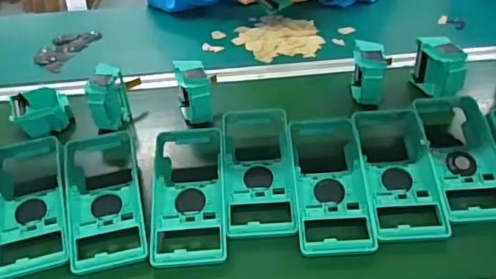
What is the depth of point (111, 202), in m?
0.57
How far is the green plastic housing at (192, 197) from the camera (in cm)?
58.7
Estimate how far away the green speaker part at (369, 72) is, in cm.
72.9
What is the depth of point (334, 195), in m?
0.56
